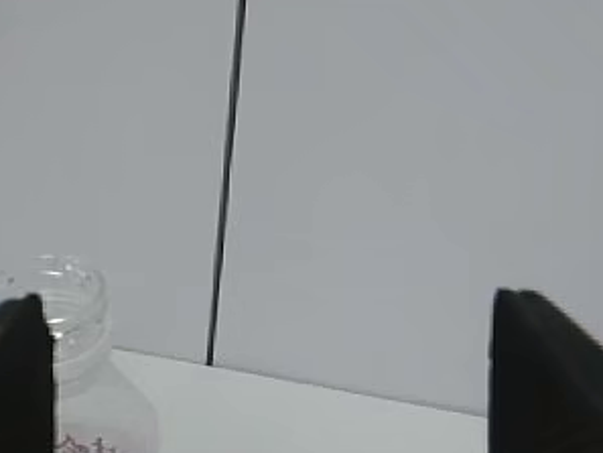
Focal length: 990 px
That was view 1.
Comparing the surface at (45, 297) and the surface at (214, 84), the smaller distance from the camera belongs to the surface at (45, 297).
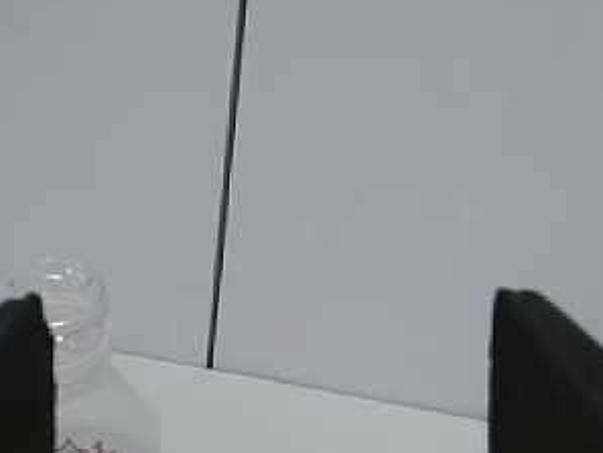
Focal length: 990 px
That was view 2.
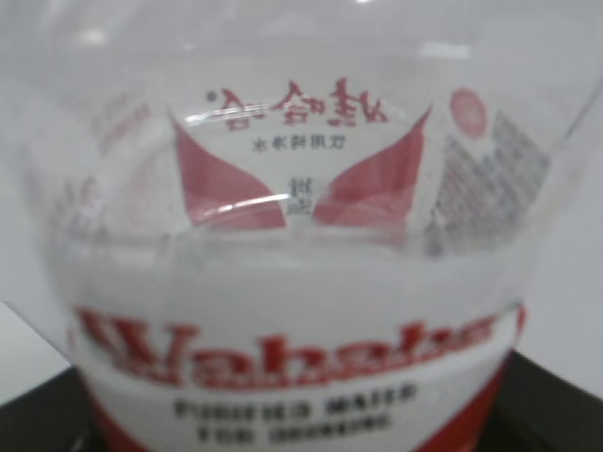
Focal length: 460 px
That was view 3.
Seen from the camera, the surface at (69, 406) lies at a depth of 6.6 cm.
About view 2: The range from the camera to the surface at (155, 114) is 49.5 cm.
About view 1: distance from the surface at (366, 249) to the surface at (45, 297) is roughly 28.8 cm
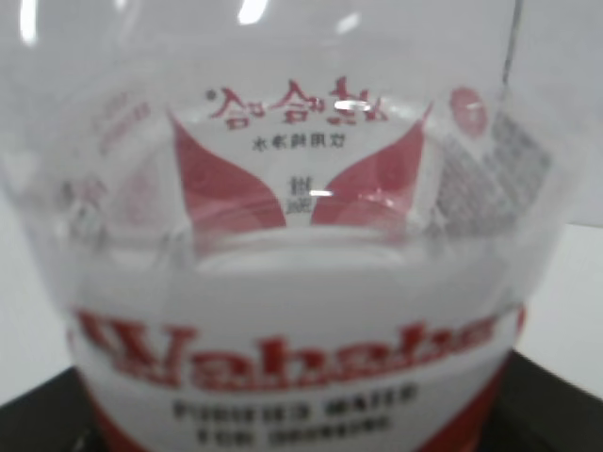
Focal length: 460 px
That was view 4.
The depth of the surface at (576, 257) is 27.0 cm.
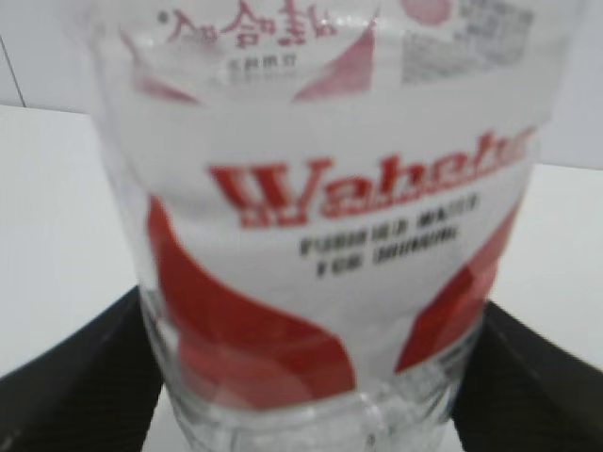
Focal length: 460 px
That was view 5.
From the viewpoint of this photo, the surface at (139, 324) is 9.8 cm away.
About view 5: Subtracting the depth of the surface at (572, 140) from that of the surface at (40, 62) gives 8.3 cm.
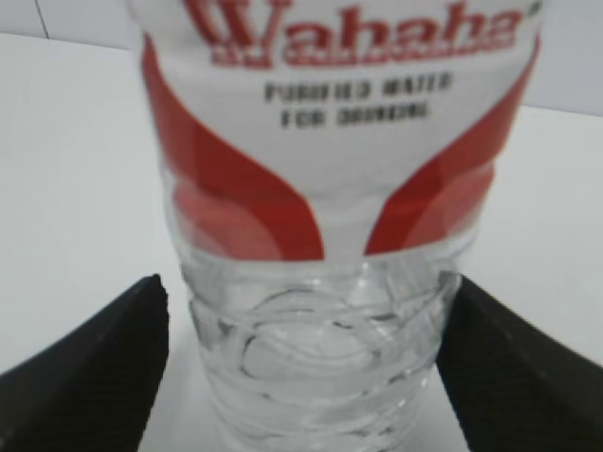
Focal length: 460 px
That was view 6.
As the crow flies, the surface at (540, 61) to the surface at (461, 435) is 27.1 cm.
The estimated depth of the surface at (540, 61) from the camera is 32.6 cm.
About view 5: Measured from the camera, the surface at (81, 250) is 25.7 cm away.
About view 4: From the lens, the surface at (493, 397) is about 6.8 cm away.
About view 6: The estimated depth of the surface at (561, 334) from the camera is 18.9 cm.
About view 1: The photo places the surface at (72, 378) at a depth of 24.8 cm.
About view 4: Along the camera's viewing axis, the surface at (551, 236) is 28.0 cm out.
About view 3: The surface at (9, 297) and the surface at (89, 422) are 35.8 cm apart.
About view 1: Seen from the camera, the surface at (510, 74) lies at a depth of 46.4 cm.
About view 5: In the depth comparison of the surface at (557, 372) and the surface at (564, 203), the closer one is the surface at (557, 372).
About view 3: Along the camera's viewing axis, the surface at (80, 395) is 6.9 cm out.
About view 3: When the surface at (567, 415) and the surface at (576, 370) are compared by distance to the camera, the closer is the surface at (567, 415).
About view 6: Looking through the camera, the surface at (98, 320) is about 9.4 cm away.
